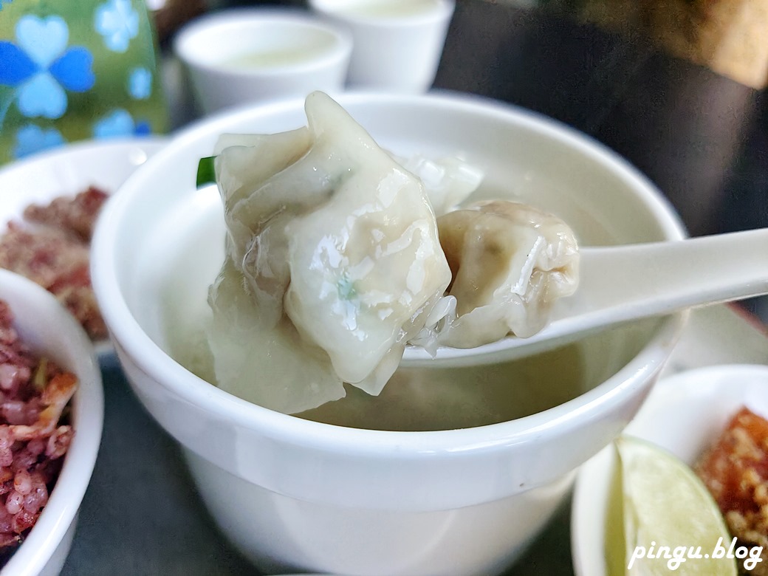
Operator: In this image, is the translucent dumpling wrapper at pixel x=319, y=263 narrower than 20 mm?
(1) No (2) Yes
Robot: (1) No
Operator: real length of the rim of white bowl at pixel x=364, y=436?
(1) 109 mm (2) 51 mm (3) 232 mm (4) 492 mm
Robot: (1) 109 mm
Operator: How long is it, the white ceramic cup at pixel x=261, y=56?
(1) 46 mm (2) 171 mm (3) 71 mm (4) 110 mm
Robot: (3) 71 mm
